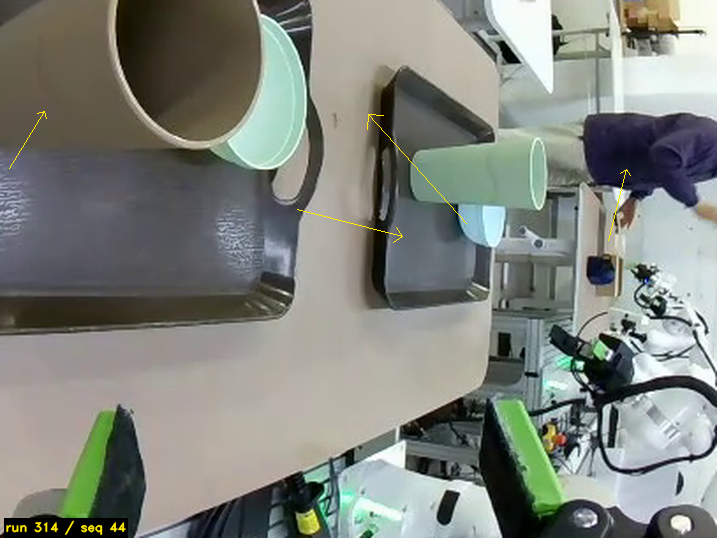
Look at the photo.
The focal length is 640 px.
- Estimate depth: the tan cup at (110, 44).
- 20.1 centimeters
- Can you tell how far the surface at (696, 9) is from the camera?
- 381.8 centimeters
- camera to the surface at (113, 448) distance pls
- 12.1 centimeters
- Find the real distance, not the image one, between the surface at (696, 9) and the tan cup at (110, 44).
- 471.4 centimeters
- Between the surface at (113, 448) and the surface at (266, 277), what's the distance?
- 42.4 centimeters
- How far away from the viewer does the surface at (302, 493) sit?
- 83.2 centimeters
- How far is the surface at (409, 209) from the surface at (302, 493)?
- 40.6 centimeters
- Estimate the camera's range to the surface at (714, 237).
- 398.3 centimeters
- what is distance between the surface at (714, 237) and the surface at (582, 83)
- 143.0 centimeters
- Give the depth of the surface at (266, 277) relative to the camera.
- 54.4 centimeters
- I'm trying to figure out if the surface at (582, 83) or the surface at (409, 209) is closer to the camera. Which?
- the surface at (409, 209)
